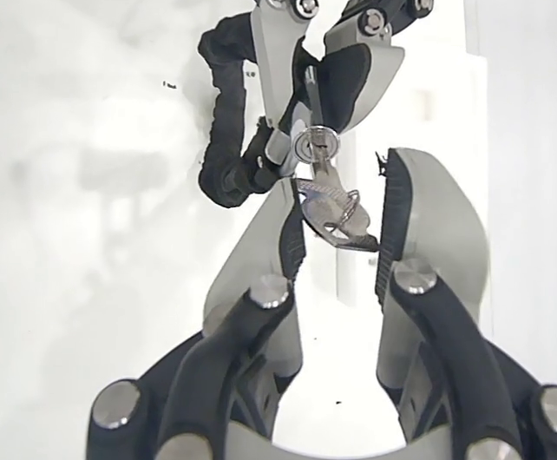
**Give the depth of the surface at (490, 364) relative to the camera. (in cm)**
6.9 cm.

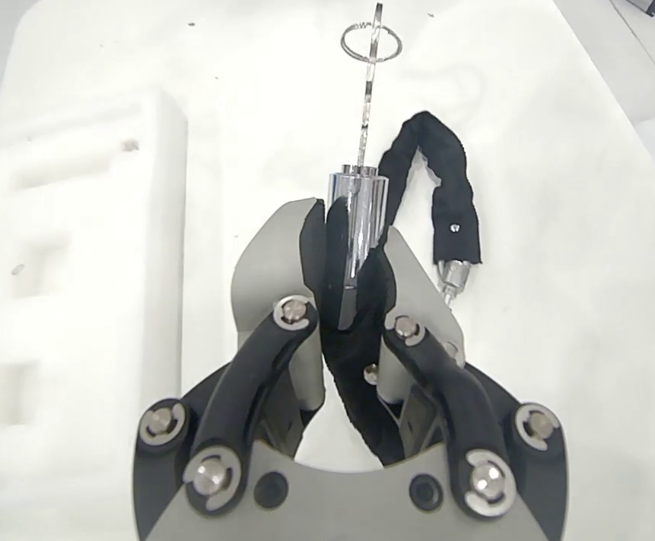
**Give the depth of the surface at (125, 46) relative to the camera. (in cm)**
38.1 cm.

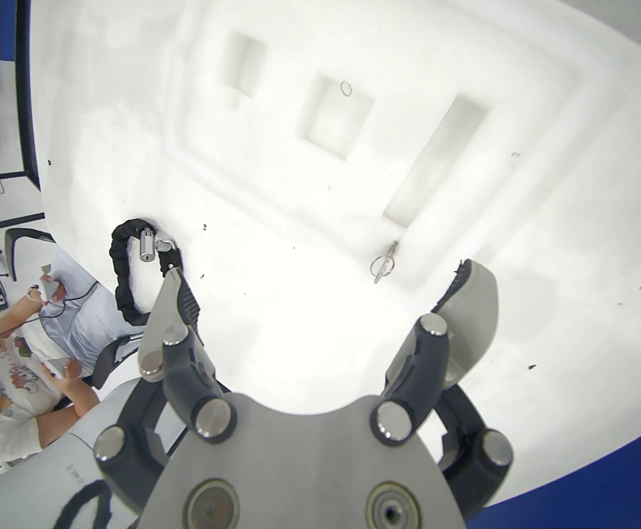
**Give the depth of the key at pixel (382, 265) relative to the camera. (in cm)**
19.5 cm.

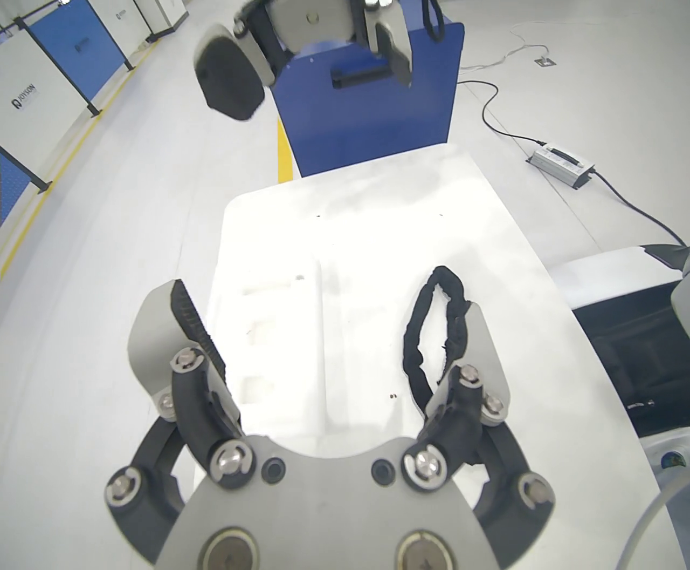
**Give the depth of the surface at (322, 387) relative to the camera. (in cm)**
37.9 cm.

